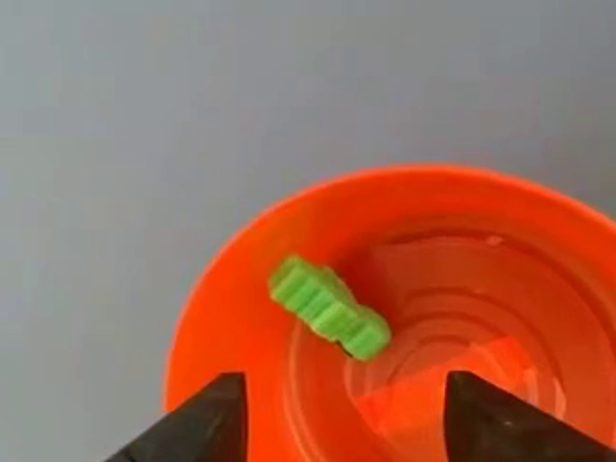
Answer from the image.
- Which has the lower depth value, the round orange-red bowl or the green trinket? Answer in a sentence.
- Comparing how far the round orange-red bowl and the green trinket are from the camera, the nearer is the green trinket.
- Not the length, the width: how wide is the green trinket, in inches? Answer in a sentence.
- To fit around the green trinket, the fingers should spread 0.6 inches.
